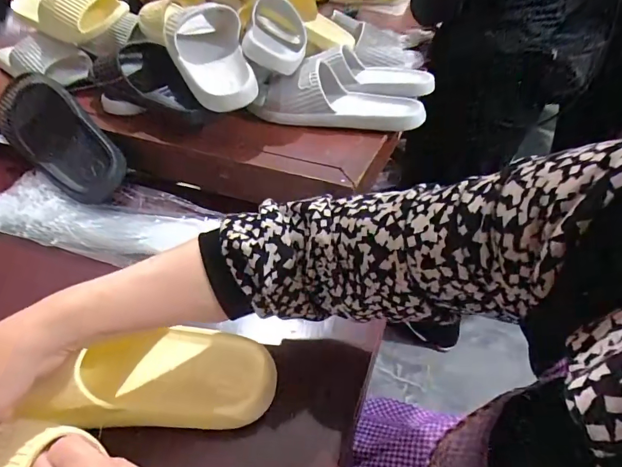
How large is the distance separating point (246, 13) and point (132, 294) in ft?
2.099

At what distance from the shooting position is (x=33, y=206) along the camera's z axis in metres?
0.538

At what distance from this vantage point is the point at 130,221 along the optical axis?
1.706ft

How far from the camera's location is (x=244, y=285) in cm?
31.6

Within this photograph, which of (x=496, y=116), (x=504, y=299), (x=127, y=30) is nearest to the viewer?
(x=504, y=299)

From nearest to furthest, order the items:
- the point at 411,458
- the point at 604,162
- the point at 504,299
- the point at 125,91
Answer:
the point at 604,162
the point at 504,299
the point at 411,458
the point at 125,91

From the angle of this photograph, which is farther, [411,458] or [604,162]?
[411,458]

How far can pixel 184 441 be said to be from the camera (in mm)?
347

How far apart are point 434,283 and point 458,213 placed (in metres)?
0.051

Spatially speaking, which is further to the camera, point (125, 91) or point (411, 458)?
point (125, 91)

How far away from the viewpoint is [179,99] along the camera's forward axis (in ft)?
1.963

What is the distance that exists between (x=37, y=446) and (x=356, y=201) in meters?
0.282

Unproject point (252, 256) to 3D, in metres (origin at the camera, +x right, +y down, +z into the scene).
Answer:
(-0.044, 0.017, 0.305)

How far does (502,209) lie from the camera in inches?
9.53

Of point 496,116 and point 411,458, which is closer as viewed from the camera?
point 411,458

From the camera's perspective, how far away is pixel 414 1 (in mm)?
813

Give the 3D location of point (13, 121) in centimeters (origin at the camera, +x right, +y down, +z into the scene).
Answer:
(-41.3, -15.5, 55.8)

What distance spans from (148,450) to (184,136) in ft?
1.273

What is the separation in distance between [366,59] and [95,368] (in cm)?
67.4

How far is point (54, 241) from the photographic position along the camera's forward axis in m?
0.509

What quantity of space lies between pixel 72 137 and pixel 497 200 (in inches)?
21.84

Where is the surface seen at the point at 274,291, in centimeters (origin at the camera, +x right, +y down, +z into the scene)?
(-2.8, 4.5, 32.1)

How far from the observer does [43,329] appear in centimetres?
28.0
